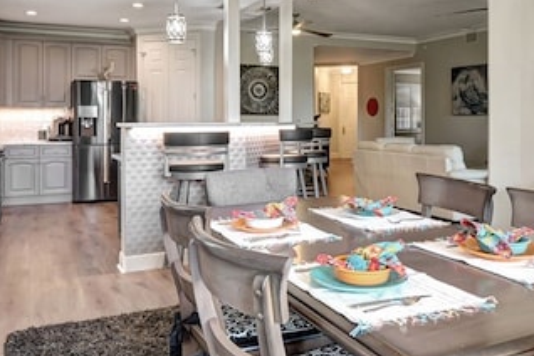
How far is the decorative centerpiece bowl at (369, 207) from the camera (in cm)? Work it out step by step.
Edge pixels: (343, 206), (395, 207)
Actual span ≈ 22.7 cm
Span in the image = √((395 − 343)² + (207 − 206)²) = 52 px
Focal length ≈ 520 px
Depth = focal length × actual span / span in the image = 520 × 22.7 / 52 = 227.0 cm
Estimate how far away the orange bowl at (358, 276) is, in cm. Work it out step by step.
Edge pixels: (331, 268), (390, 277)
Actual span ≈ 15.2 cm
Span in the image = √((390 − 331)² + (277 − 268)²) = 60 px
Depth = focal length × actual span / span in the image = 520 × 15.2 / 60 = 131.7 cm
